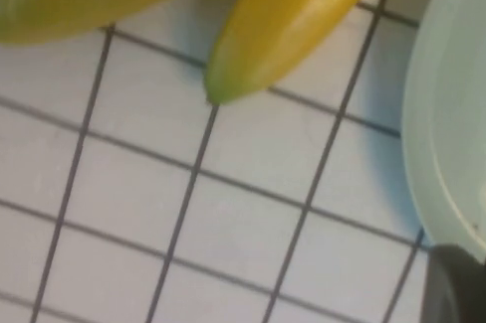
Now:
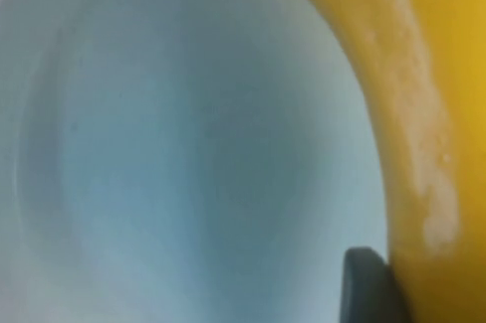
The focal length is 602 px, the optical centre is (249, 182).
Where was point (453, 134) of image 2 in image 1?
out of view
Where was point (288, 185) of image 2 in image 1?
out of view
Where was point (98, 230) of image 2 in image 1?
[480, 103]
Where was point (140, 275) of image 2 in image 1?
out of view
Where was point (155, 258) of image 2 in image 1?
out of view
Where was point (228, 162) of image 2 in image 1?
out of view
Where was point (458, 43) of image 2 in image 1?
out of view
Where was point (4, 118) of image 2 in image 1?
out of view
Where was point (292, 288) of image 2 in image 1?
out of view
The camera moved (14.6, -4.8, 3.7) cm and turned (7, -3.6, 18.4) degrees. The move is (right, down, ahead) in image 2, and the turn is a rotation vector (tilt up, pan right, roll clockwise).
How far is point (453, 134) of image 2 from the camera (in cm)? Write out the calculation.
Same point in image 1: out of view, so can't triangulate
Depth by eye ≈ 8.6 cm
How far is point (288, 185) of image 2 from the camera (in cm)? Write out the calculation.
Same point in image 1: out of view, so can't triangulate
Depth by eye ≈ 19.9 cm
